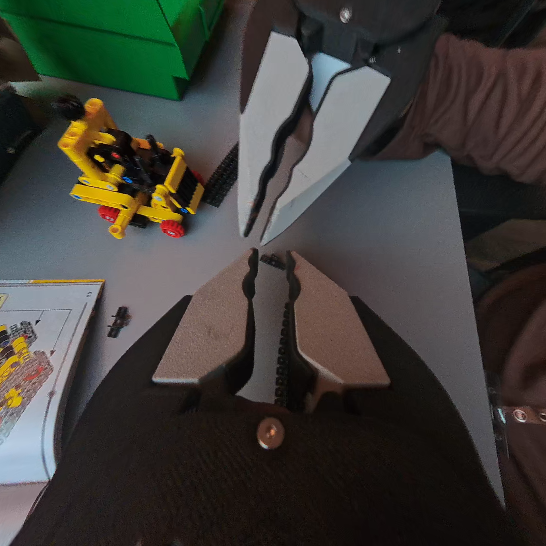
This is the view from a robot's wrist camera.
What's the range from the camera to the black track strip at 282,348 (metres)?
0.163
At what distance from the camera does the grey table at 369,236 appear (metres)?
0.200
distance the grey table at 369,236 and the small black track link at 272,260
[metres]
0.089
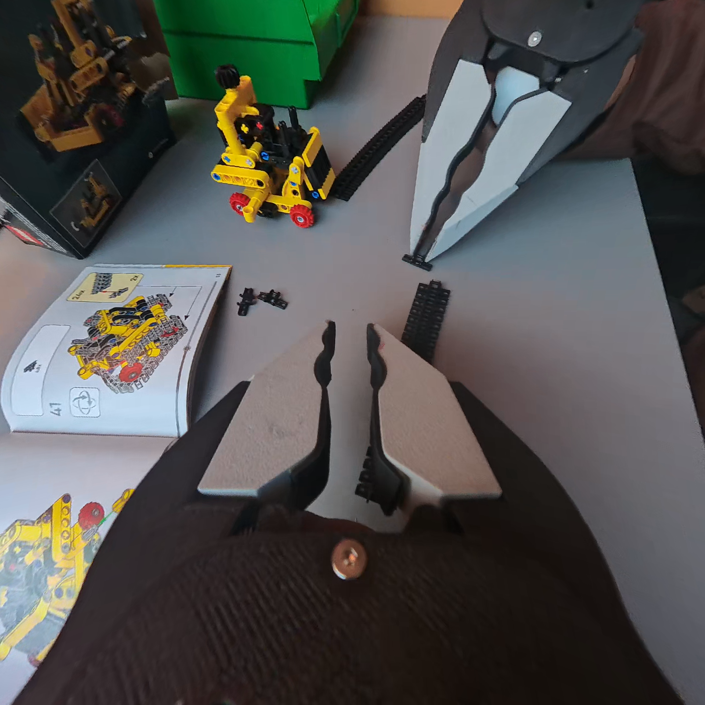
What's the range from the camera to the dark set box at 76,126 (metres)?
0.185
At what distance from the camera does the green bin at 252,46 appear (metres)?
0.246
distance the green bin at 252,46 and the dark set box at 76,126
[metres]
0.156
